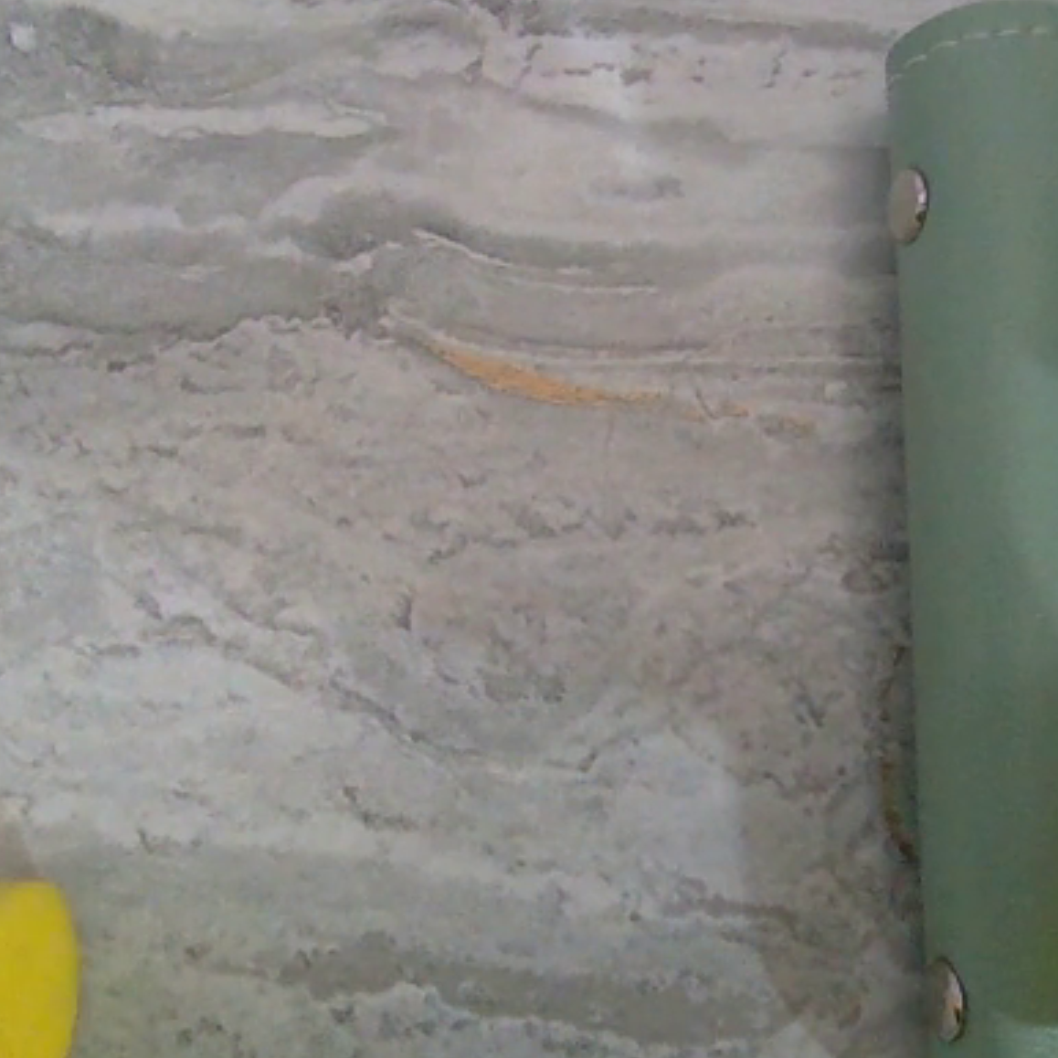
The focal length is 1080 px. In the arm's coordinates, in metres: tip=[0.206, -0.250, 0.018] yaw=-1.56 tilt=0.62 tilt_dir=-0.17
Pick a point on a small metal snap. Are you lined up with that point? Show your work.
Small metal snap: pixel (908, 201)
Spot straight below the gripper: (595, 929)
Gap right in the image ≈ 0.027 m
Gap up in the image ≈ 0.066 m
Image right, in the arm's axes = (cos(yaw), sin(yaw)) = (cos(-1.56), sin(-1.56)) = (0.011, -1.000)
Image up, in the arm's axes = (-sin(yaw), cos(yaw)) = (1.000, 0.011)
Move = gap right · image right + gap up · image up = 0.027 · (0.011, -1.000) + 0.066 · (1.000, 0.011) = (0.066, -0.026) m
Goal = tip + move = (0.206, -0.250) + (0.066, -0.026) = (0.272, -0.276) m
Length of the move = √(0.066² + (-0.026)²) = 0.071 m
Lined up (within 0.02 m)? 0.071 ≥ 0.02, so no
